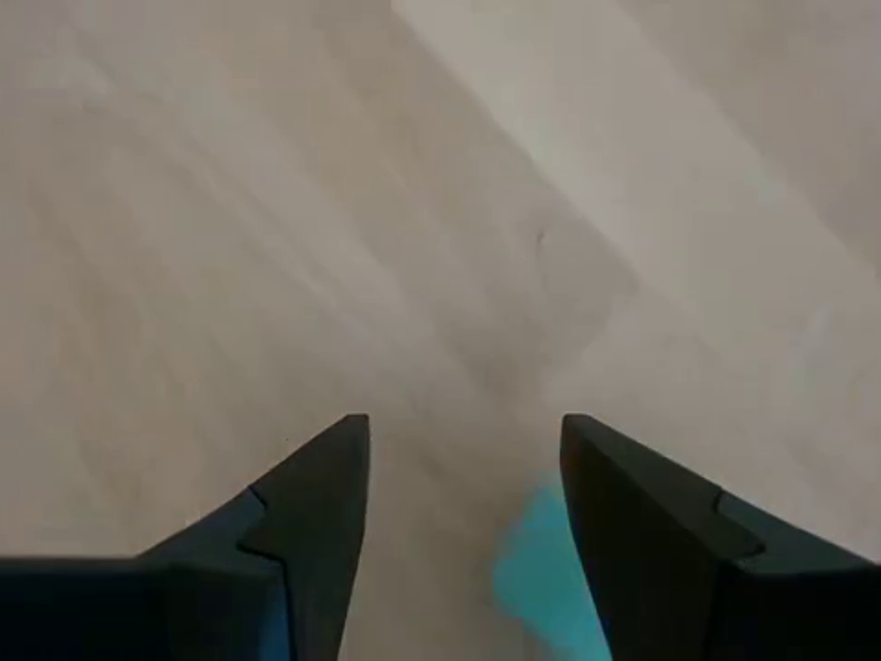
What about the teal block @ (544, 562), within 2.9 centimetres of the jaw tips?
No
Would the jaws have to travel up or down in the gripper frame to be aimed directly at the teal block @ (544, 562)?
Down
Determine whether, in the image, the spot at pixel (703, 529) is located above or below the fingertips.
Below
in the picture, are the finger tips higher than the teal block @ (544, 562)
Yes
